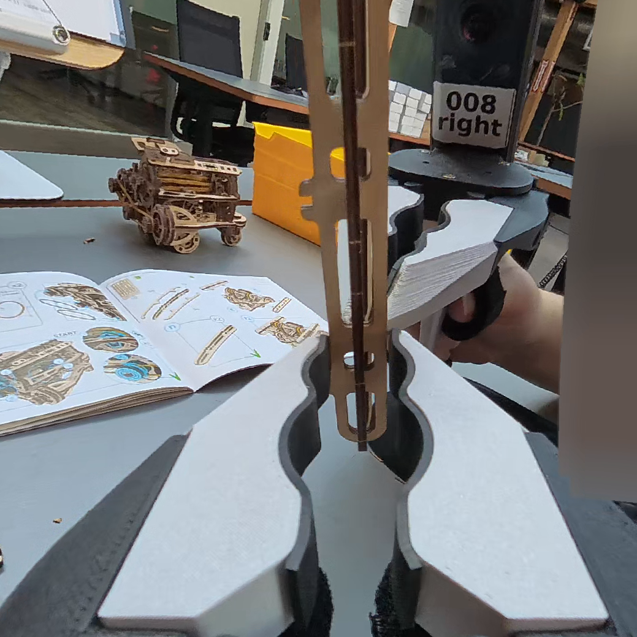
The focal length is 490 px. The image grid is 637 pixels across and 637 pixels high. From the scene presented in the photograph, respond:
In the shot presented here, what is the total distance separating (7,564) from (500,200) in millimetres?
239

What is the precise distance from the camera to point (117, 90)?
4.927 meters

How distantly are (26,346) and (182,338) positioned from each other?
0.084 meters

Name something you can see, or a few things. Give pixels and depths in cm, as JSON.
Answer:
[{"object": "finished wooden model", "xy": [179, 195], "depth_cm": 45.0}]

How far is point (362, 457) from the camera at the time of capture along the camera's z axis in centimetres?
27.3

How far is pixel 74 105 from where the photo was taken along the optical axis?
4620mm

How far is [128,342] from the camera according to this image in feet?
1.017

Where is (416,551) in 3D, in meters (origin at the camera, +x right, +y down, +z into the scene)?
(0.014, 0.035, 0.067)

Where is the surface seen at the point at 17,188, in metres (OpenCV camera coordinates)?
(-0.279, -0.114, 0.515)

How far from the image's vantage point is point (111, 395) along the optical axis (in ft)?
0.861

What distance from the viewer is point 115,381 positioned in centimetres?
27.4

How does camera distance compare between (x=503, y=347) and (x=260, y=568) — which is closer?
(x=260, y=568)

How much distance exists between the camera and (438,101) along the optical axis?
0.836 feet

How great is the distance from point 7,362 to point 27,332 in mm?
28

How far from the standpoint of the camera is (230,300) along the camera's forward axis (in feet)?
1.306

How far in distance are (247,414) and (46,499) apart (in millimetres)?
154
